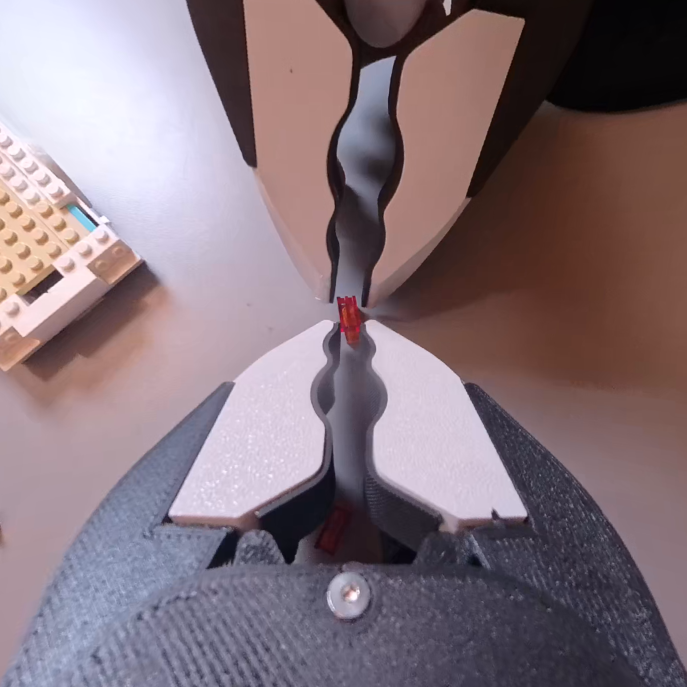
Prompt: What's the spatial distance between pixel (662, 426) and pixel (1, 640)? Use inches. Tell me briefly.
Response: Around 10.3 in.

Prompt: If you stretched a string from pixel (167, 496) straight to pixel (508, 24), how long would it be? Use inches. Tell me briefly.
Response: My estimate is 5.0 in.

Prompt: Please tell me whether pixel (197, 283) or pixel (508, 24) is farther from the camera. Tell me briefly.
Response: It's pixel (197, 283).

